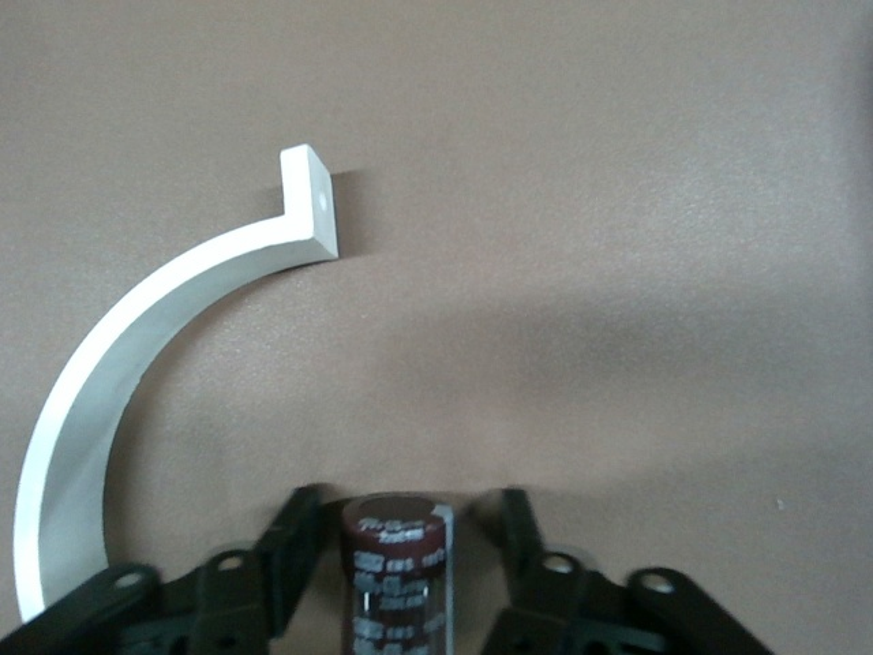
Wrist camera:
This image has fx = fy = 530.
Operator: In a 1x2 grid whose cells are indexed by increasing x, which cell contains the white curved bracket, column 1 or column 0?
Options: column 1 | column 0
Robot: column 0
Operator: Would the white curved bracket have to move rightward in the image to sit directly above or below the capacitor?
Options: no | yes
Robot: yes
